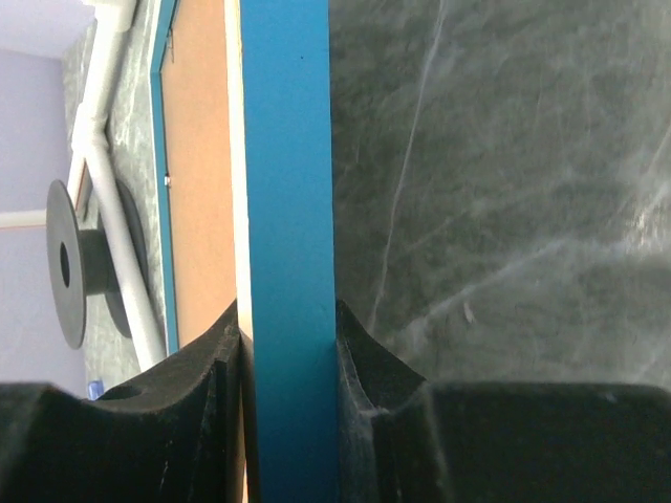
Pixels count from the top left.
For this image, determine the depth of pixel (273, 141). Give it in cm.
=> 9.4 centimetres
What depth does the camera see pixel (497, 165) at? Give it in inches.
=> 7.0 inches
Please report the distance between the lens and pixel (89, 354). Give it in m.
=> 0.750 metres
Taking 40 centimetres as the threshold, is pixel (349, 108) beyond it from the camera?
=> no
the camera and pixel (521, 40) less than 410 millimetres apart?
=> yes
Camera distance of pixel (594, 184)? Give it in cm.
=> 15.3 centimetres
